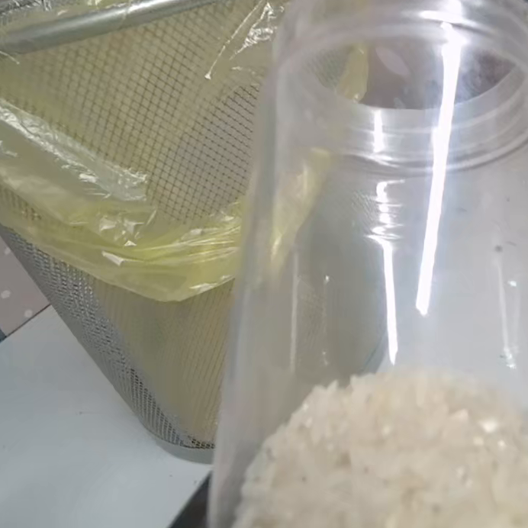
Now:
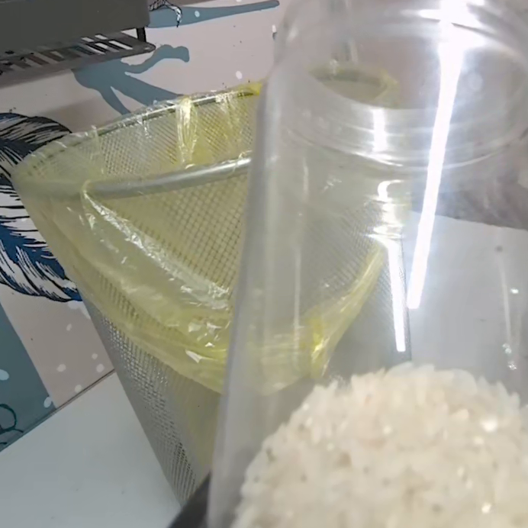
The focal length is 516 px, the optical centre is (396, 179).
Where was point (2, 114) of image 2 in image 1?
out of view
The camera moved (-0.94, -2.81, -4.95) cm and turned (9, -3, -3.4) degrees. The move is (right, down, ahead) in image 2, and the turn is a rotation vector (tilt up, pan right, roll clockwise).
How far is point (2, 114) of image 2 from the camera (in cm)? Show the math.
Match in image 1: out of view, so can't triangulate
Estimated depth ≈ 55.1 cm
